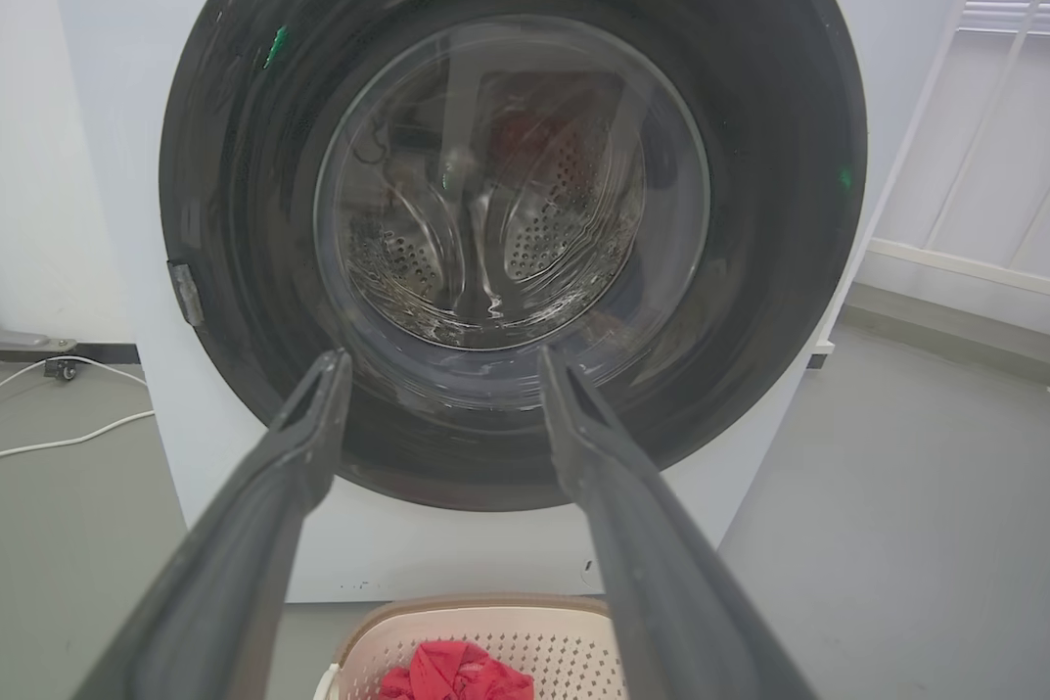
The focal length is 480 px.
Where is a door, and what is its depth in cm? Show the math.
Pixel: (243, 240)
Edges: (167, 253), (848, 253)
Size in pixels = 848 - 167 = 681 px
Actual size ~ 49.4 cm
Distance = focal length * actual size / size in pixels = 480 * 49.4 / 681 = 34.8 cm
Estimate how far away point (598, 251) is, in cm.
43.9
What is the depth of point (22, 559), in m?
0.64
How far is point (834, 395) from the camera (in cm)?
110.5
